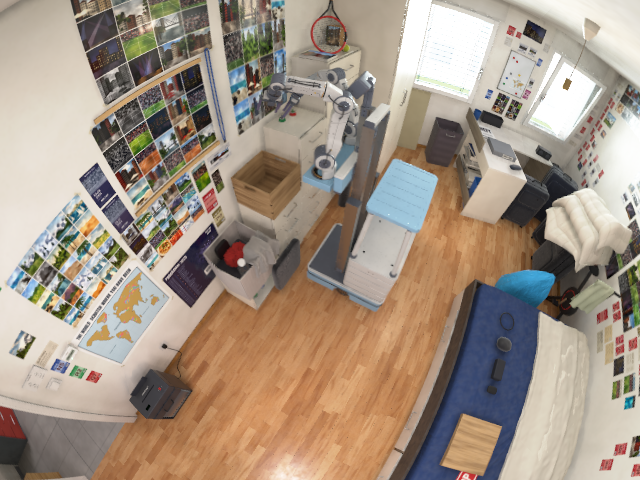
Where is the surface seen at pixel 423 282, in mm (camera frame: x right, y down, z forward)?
(979, 402, 2395)

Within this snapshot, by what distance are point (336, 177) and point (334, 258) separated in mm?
1067

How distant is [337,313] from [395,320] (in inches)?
19.99

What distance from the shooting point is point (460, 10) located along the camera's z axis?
1.889m

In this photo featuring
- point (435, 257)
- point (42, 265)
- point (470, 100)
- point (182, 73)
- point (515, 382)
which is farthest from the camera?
point (470, 100)

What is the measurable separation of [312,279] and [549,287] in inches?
85.11

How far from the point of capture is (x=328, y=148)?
1.243m

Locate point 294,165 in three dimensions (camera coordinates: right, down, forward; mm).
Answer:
(-173, -505, 1772)

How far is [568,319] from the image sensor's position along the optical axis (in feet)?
6.293

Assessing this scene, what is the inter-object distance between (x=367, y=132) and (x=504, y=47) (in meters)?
2.778

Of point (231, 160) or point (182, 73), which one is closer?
point (182, 73)

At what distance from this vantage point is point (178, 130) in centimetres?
111.7

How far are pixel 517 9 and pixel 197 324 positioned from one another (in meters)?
4.632

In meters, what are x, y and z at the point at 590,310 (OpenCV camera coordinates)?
(2.398, 0.625, 1.457)

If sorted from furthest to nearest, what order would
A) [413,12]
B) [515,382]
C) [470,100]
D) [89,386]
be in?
[470,100]
[413,12]
[515,382]
[89,386]

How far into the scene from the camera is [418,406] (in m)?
1.669

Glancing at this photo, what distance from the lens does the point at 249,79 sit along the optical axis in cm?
136.8

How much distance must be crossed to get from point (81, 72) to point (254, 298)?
203.4 cm

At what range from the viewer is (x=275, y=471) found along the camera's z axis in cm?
144.8

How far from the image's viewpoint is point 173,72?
901mm

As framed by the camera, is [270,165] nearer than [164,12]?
No

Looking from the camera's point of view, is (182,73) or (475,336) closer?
(182,73)

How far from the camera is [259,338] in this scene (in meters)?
2.057
